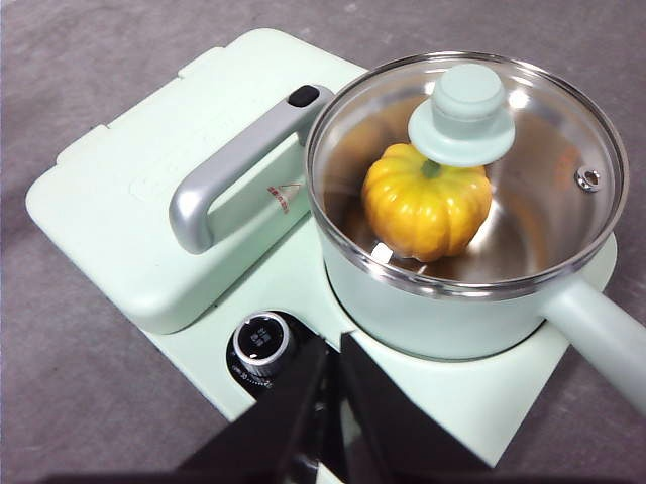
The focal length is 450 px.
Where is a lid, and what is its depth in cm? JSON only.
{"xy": [559, 182], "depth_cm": 24.7}
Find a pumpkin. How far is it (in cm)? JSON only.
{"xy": [427, 207], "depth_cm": 26.6}
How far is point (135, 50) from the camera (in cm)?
57.1
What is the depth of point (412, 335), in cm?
24.4
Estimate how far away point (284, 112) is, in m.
0.29
